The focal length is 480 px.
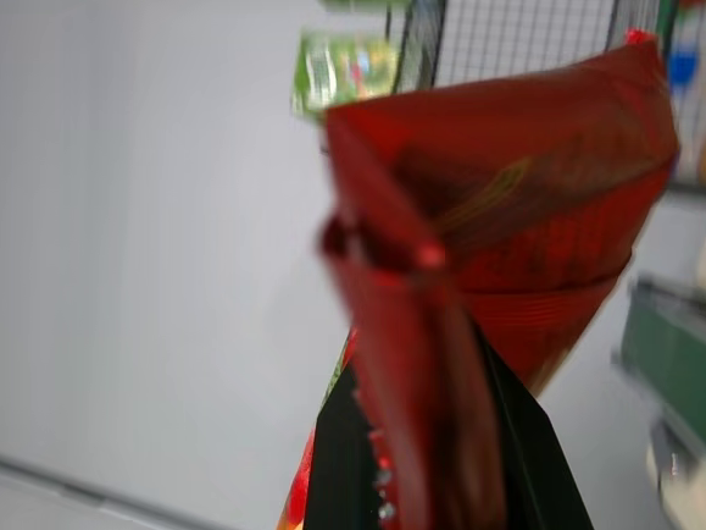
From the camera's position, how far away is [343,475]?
0.065 meters

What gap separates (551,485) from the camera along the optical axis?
63mm

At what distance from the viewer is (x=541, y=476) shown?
0.064 m

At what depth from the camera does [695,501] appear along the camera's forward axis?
19.87 inches

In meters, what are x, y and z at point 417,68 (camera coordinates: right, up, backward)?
(0.056, 0.168, -0.411)

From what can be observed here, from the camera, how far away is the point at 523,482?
0.063 m

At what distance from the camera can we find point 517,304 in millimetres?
100

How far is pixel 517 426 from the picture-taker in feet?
0.230

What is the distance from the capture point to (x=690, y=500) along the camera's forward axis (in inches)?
20.21

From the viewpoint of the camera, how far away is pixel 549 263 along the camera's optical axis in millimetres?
101

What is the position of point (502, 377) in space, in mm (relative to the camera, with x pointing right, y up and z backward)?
(24, -18, -77)

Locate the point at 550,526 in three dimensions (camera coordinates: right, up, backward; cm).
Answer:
(2.4, -3.2, -5.8)
